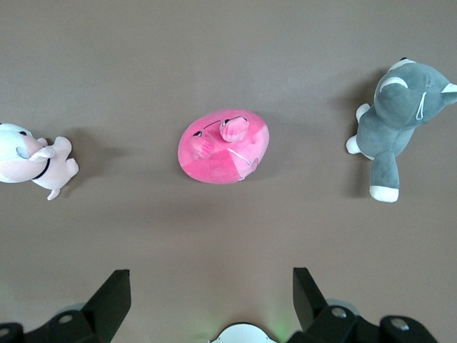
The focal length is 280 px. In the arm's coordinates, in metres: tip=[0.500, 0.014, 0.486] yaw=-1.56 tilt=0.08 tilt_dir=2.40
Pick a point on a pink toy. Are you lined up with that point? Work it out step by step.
Pink toy: pixel (223, 146)
Spot straight below the gripper: (233, 169)
Offset right in the image ≈ -0.017 m
Offset up in the image ≈ 0.047 m
Image right, in the arm's axes = (cos(yaw), sin(yaw)) = (cos(-1.56), sin(-1.56)) = (0.011, -1.000)
Image up, in the arm's axes = (-sin(yaw), cos(yaw)) = (1.000, 0.011)
Move = offset right · image right + offset up · image up = -0.017 · (0.011, -1.000) + 0.047 · (1.000, 0.011) = (0.047, 0.018) m
Goal = tip + move = (0.500, 0.014) + (0.047, 0.018) = (0.547, 0.032) m
Length of the move = √(0.047² + 0.018²) = 0.050 m
Lined up (within 0.02 m)? 0.050 ≥ 0.02, so no
